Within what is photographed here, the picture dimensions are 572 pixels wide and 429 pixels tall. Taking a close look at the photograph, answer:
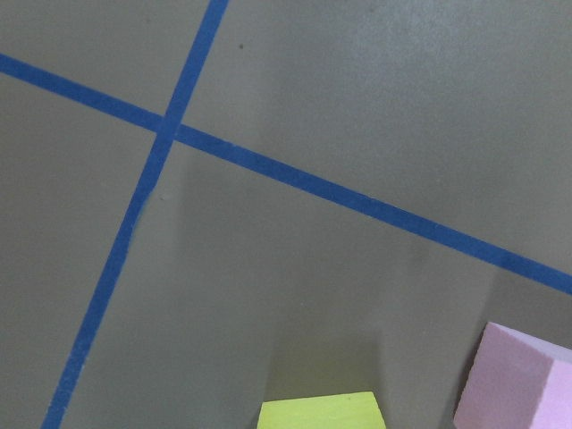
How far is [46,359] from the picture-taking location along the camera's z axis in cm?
23.5

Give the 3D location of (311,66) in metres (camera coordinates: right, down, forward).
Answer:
(0.014, -0.081, 0.227)

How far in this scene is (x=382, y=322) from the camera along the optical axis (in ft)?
0.751

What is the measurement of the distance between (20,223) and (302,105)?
0.173 m

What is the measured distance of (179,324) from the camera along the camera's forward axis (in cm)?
23.2

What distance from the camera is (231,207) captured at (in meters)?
0.230

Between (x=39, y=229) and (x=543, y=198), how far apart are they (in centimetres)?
28.1

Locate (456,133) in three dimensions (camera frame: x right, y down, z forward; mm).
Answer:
(93, -43, 226)

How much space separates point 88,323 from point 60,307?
0.061 ft

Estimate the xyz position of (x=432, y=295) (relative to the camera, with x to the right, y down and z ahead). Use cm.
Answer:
(8.1, 4.6, 22.8)

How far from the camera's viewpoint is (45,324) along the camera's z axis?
0.769 ft

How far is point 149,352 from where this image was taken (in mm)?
233

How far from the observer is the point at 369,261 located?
22.8cm

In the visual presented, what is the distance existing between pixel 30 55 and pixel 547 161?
29.3 cm

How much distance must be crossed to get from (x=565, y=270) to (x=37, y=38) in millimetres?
320

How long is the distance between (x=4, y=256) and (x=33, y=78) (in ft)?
0.337

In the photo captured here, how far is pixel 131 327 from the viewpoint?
0.764 feet

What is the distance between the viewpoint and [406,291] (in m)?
0.228
